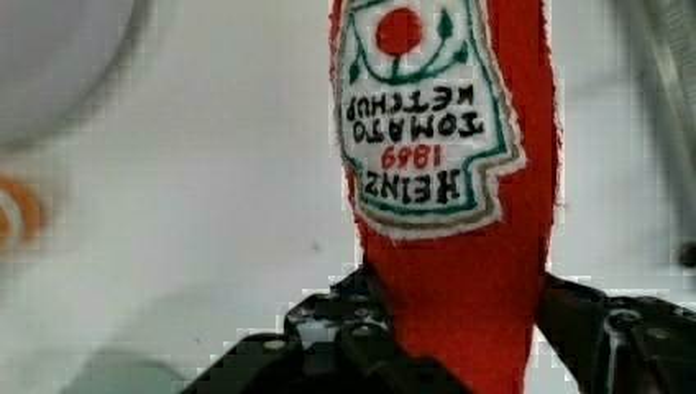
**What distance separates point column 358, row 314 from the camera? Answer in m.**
0.119

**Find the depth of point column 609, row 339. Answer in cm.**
11.9

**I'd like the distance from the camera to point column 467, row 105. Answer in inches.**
4.8

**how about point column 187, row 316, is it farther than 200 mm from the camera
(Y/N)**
Y

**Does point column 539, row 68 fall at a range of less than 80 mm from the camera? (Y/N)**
N

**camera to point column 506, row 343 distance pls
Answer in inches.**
5.5

